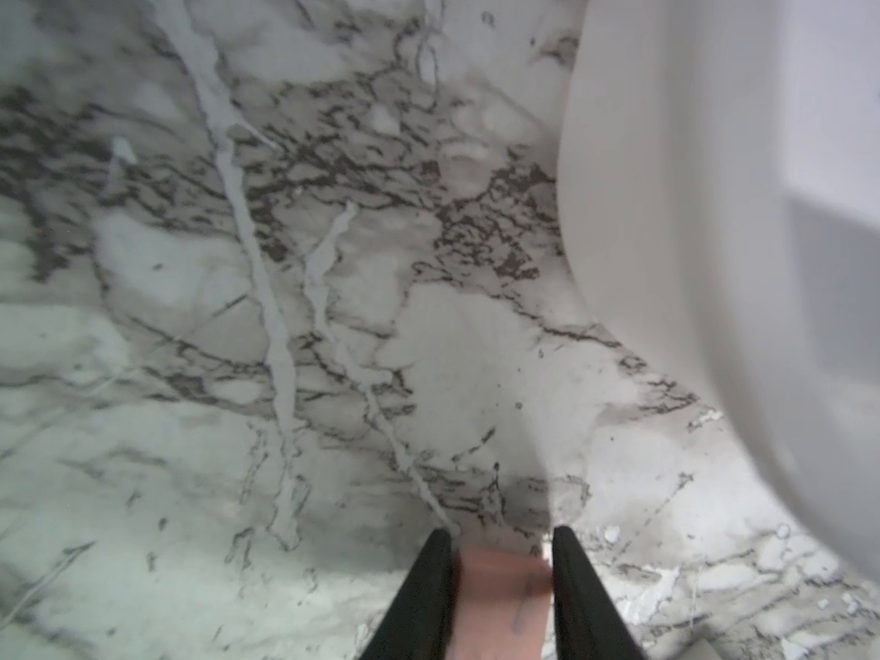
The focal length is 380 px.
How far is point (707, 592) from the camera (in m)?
0.10
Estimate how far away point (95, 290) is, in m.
0.06
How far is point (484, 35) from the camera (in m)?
0.06
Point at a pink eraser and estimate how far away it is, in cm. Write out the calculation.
Position in the image: (491, 635)
Opposite edges: (455, 603), (547, 615)
Apparent size = √((547 − 455)² + (615 − 603)²) = 93 px
Actual size ≈ 1.9 cm
Depth = focal length × actual size ÷ apparent size = 380 × 1.9 ÷ 93 = 7.8 cm
